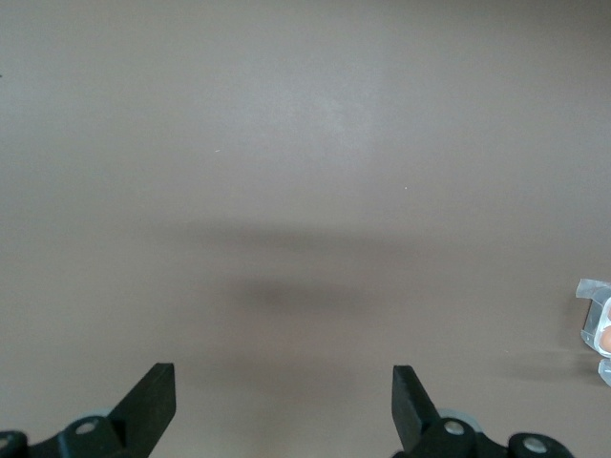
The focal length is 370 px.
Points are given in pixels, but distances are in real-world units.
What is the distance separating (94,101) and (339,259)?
41.0 cm

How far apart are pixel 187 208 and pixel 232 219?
6.7cm

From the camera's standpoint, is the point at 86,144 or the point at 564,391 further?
the point at 564,391

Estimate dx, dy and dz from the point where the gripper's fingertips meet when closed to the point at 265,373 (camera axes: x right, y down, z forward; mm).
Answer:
(-57, 161, 423)

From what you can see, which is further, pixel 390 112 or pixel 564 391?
pixel 564 391

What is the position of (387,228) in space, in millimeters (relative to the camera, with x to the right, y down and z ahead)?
(115, -7, 543)

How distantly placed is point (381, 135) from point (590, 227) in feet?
1.121

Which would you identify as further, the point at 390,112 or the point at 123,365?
the point at 123,365

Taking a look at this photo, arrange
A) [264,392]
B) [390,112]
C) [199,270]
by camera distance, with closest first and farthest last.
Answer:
1. [390,112]
2. [199,270]
3. [264,392]

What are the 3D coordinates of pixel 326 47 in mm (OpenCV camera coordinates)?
(25, -250, 495)

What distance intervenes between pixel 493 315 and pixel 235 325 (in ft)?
1.310

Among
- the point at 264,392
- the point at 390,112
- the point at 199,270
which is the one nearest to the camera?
the point at 390,112

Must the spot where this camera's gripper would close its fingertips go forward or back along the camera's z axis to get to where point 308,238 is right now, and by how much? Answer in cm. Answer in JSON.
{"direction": "forward", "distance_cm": 38.1}

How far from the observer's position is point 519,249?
549 millimetres

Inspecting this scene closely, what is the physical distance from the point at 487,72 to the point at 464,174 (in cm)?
13.9

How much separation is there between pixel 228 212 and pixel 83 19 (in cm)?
31.8

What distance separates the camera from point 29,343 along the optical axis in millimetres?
577

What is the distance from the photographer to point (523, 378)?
0.590 m

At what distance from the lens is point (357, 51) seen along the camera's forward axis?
0.496m

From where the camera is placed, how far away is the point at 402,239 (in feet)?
1.791

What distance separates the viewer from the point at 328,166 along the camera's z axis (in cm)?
52.6

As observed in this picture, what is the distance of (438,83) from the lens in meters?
0.504

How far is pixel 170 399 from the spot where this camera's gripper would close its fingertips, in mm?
48

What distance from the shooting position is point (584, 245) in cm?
54.8

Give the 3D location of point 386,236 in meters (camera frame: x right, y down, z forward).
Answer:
(0.114, 0.004, 0.545)

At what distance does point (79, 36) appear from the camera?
0.493 metres

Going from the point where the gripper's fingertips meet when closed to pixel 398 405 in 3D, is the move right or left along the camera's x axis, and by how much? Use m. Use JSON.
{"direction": "right", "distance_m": 0.047}
